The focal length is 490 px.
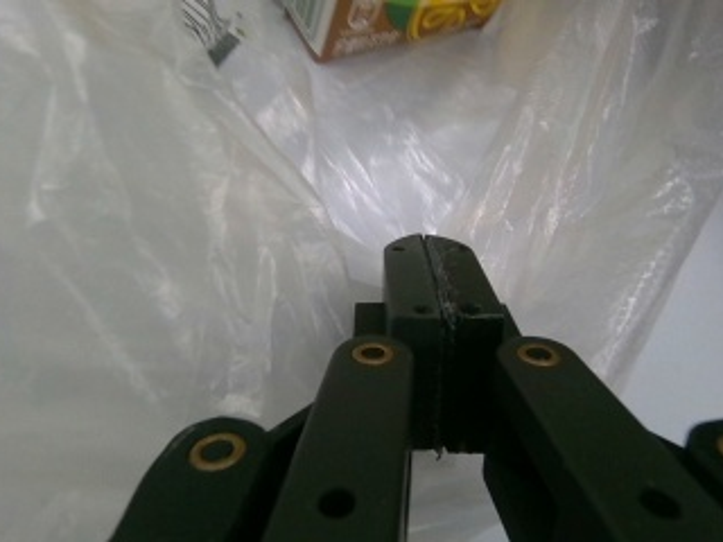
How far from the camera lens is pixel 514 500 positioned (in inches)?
2.75

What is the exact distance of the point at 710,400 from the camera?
0.129 meters

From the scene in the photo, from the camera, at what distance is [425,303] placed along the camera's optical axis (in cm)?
8.2

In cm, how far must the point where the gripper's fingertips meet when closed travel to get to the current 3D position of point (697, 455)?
6.5

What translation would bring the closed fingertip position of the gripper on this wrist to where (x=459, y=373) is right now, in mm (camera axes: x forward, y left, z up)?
(-34, -3, -9)

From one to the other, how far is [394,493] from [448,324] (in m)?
0.034

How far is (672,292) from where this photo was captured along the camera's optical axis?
0.459ft

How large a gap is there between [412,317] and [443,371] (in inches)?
0.42

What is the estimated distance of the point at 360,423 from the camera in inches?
2.33

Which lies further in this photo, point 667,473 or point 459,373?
point 459,373

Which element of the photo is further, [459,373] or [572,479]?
[459,373]

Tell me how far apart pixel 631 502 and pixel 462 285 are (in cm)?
4.6

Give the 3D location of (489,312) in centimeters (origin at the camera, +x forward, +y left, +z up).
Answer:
(7.8, -2.0, -0.7)

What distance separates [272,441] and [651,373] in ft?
0.362

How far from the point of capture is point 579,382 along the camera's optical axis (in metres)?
0.064

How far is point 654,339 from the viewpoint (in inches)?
5.20

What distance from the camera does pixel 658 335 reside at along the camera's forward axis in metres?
0.133

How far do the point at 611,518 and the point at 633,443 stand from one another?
1.1cm

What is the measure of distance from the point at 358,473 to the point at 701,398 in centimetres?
12.0

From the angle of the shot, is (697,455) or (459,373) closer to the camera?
(697,455)

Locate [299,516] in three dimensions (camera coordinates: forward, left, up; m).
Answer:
(0.048, 0.006, -0.024)

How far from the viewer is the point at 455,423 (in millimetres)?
82

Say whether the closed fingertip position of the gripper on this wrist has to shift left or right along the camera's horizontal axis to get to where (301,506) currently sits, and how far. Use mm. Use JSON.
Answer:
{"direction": "left", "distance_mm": 19}

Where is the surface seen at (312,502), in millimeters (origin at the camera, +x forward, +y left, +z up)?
(49, 5, -23)
